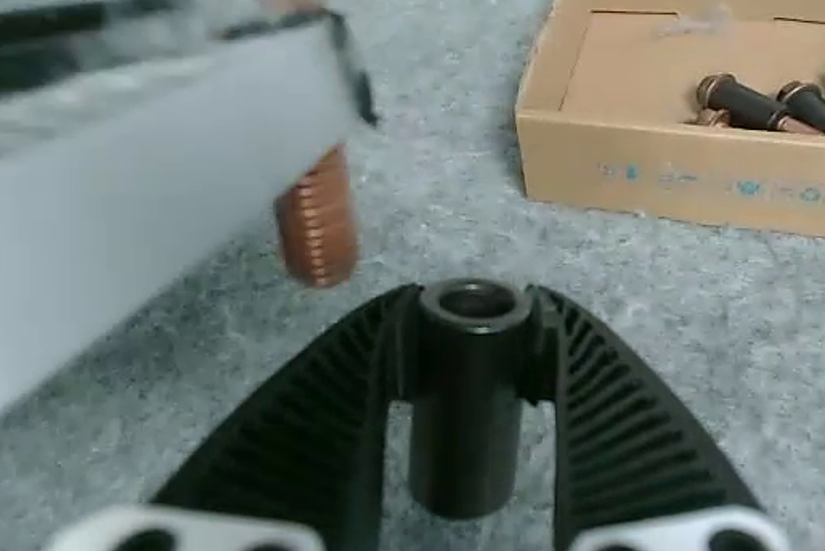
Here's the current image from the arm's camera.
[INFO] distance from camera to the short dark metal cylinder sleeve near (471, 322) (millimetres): 111
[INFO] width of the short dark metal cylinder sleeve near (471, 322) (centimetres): 1.7
